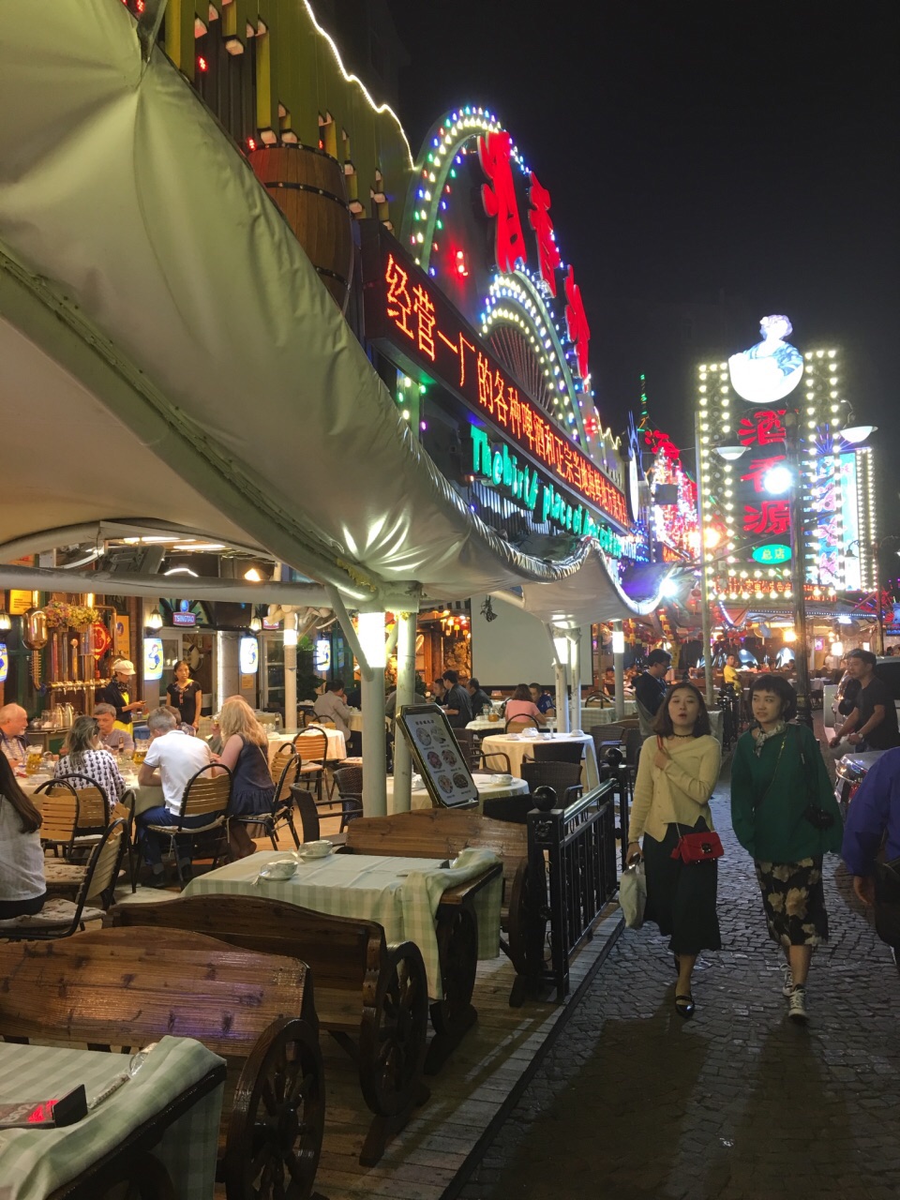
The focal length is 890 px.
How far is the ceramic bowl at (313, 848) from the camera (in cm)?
506.6
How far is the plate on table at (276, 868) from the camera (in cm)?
460.5
